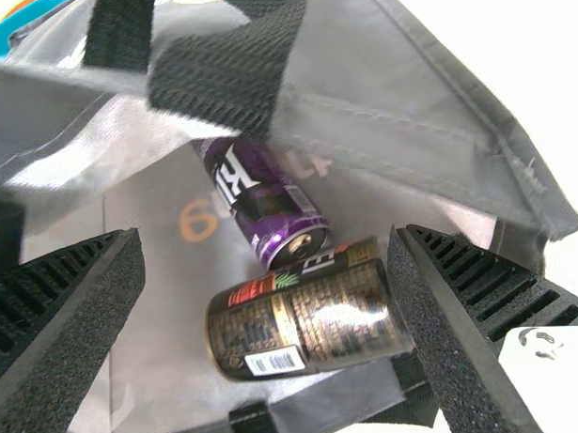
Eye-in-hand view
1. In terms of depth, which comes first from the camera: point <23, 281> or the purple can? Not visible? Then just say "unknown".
point <23, 281>
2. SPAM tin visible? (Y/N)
N
